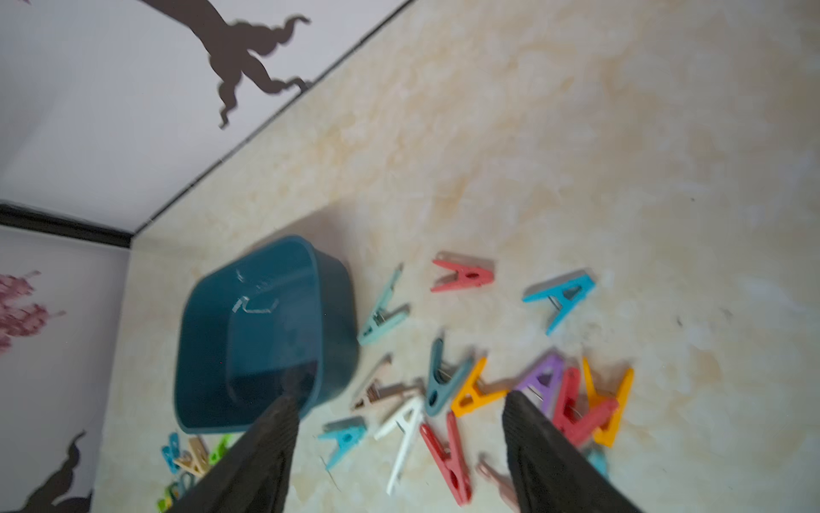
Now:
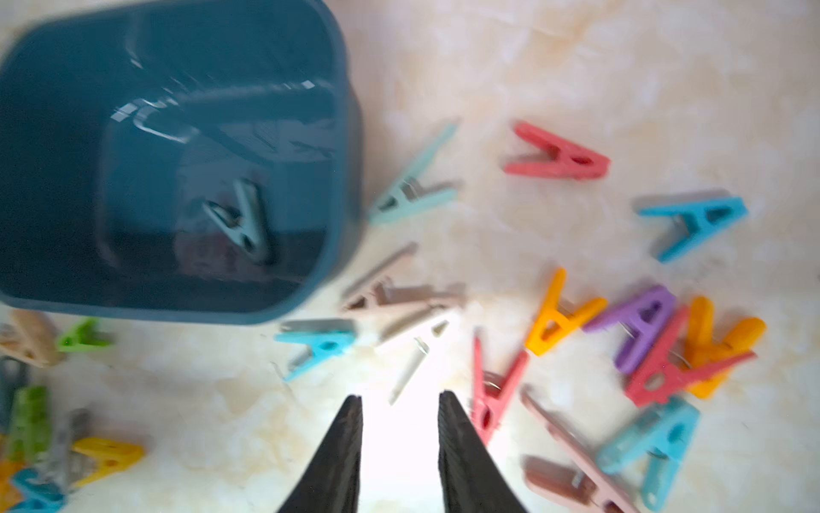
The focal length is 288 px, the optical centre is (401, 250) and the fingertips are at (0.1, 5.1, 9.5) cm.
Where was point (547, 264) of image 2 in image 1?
[473, 351]
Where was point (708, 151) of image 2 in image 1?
[561, 244]
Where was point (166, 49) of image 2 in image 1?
[253, 271]
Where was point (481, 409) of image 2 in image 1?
[448, 473]
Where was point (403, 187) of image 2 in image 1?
[374, 317]
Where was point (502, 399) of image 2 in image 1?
[454, 462]
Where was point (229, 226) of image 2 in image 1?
[290, 361]
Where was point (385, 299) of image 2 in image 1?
[376, 396]
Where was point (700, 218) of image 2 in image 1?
[560, 298]
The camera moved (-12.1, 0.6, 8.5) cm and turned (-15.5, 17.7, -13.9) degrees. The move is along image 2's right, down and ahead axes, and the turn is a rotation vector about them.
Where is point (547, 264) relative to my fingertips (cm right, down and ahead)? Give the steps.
Same point in image 1: (473, 351)
Lens distortion: small
With the camera's turn undone = (473, 351) rotated by (15.5, -17.7, 13.9) degrees = (366, 271)
Parallax in x = 366 - 547 = -181 px
Pixels from centre = 366 - 401 = -35 px
Depth = (focal length * move right - pixels from centre * move ahead) / parallax = (288 * (-12.1) - (-35) * 8.5) / (-181) = (-3484.8 - (-297.5)) / (-181) = -3187.3 / (-181) = 17.6 cm
Right of the camera = (x - centre x) * depth / focal length = (547 - 401) * 17.6 / 288 = 8.9 cm
Down from the camera = (y - centre y) * depth / focal length = (264 - 250) * 17.6 / 288 = 0.9 cm
From the fingertips = (right, down, depth) - fingertips = (8.9, 0.9, 17.6) - (0.1, 5.1, 9.5) = (8.8, -4.2, 8.1) cm
If I closed now, would that point be between the fingertips? no
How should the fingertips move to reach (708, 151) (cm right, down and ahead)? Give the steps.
Same point in image 1: (561, 244)
Lens distortion: small
With the camera's turn undone = (561, 244) rotated by (15.5, -17.7, 13.9) degrees = (468, 195)
Parallax in x = 468 - 708 = -240 px
Pixels from centre = 468 - 401 = 67 px
Depth = (focal length * move right - pixels from centre * move ahead) / parallax = (288 * (-12.1) - 67 * 8.5) / (-240) = (-3484.8 - 569.5) / (-240) = -4054.3 / (-240) = 16.9 cm
Right of the camera ≈ 18.2 cm
Down from the camera ≈ -5.4 cm
From the fingertips = (right, down, depth) - fingertips = (18.2, -5.4, 16.9) - (0.1, 5.1, 9.5) = (18.1, -10.5, 7.4) cm
If I closed now, would that point be between the fingertips? no
